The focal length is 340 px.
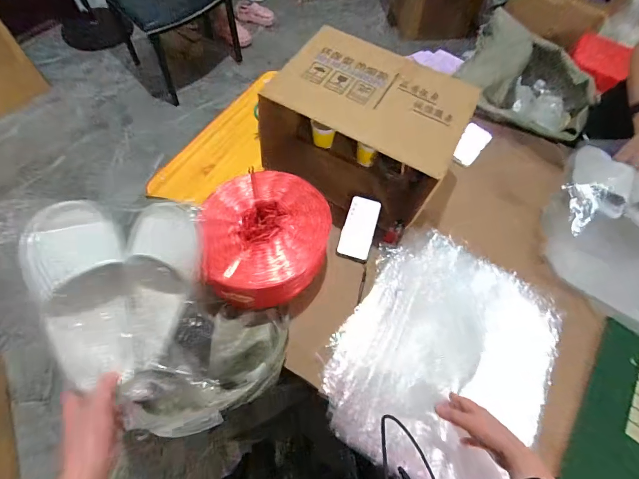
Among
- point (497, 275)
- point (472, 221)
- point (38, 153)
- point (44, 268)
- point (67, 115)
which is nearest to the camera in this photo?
point (44, 268)

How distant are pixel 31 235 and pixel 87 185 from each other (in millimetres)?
1493

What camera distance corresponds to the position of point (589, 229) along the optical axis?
0.882 metres

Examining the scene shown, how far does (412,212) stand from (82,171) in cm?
168.3

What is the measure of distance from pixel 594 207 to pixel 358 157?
1.937 ft

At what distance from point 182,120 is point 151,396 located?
1893mm

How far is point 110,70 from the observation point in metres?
2.190

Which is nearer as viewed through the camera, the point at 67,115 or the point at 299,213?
the point at 299,213

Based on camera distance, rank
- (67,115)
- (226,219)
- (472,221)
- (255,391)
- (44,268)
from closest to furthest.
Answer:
1. (44,268)
2. (255,391)
3. (226,219)
4. (472,221)
5. (67,115)

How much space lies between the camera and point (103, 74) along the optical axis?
2.168 m

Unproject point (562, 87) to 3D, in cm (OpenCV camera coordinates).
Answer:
(91.5, -57.4, 128.7)

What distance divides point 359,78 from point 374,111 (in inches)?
3.90

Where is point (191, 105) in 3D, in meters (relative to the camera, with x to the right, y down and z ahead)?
(-0.767, -0.804, 2.049)

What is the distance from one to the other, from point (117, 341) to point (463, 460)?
0.610m

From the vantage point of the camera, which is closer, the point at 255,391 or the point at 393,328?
the point at 255,391

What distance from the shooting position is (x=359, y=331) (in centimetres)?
69.6

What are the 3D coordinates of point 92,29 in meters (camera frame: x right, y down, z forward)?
(-1.389, -1.287, 2.095)

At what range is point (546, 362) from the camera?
0.688m

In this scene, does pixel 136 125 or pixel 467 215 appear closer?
pixel 467 215

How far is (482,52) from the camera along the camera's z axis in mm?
1156

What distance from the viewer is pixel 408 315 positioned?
72.0cm

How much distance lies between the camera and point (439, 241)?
82.2 cm

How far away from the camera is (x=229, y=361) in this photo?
649 millimetres
